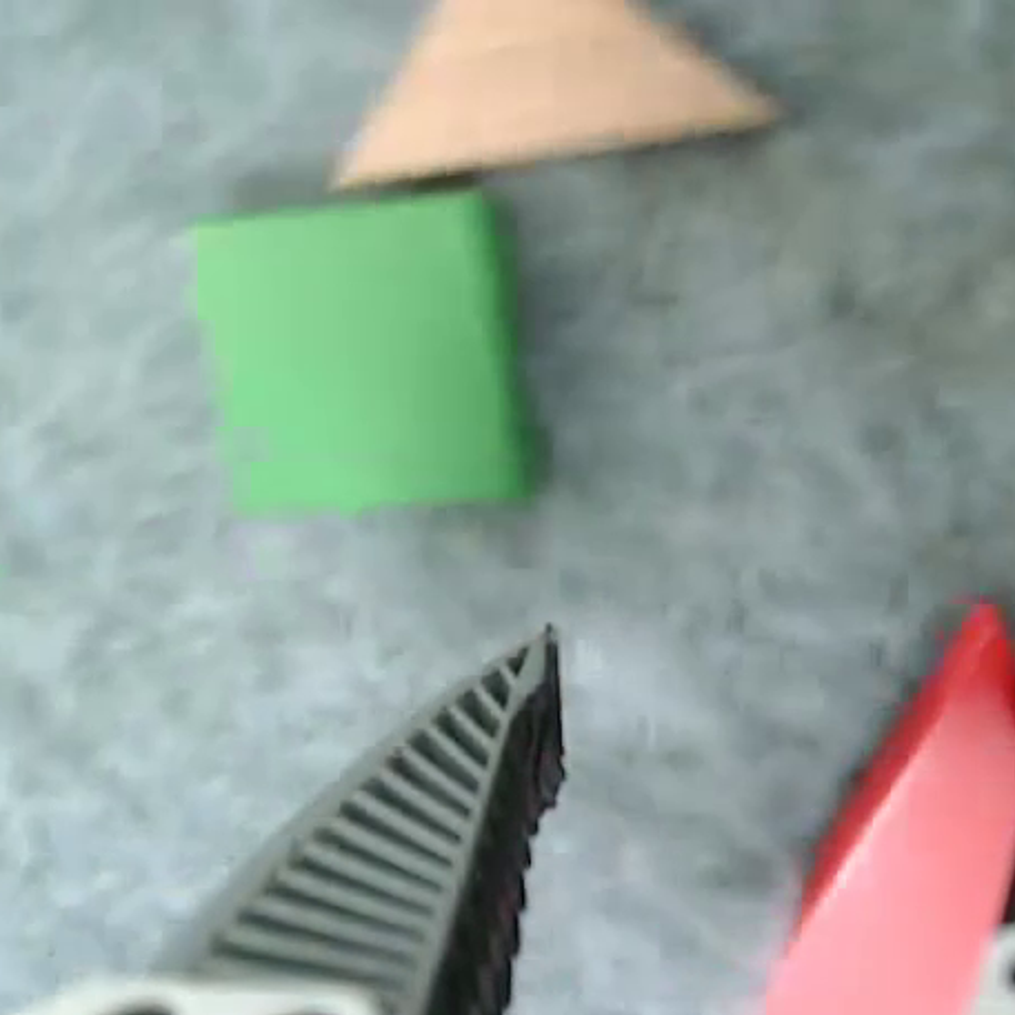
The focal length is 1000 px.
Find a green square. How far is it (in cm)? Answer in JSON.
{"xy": [356, 320], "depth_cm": 11.2}
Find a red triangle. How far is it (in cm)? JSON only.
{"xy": [873, 978], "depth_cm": 12.8}
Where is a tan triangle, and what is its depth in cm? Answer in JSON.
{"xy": [509, 83], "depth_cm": 10.5}
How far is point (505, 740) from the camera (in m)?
0.103
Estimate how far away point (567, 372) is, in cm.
12.1
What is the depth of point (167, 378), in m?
0.128
